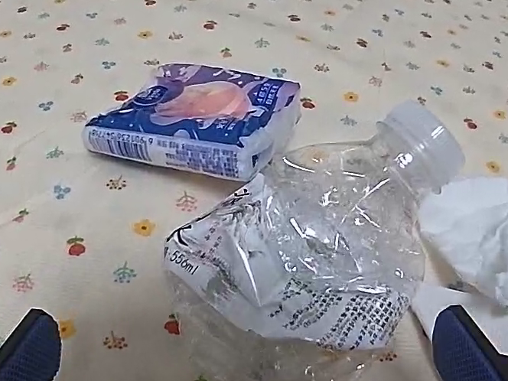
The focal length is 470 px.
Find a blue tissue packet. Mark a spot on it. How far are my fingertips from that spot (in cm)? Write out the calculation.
Where the fingertips would meet: at (242, 303), depth: about 13.1 cm
Blue tissue packet: at (207, 120), depth: about 16.9 cm
Ahead = object depth - fingertip depth = 16.9 - 13.1 = 3.8 cm
Right of the fingertips: about -1.3 cm
Down from the fingertips: about -5.6 cm
Distance = sqrt(ahead^2 + right^2 + down^2) = sqrt(3.8^2 + (-1.3)^2 + (-5.6)^2) = 6.9 cm
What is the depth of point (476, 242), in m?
0.161
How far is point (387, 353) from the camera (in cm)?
14.5
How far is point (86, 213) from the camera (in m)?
0.174
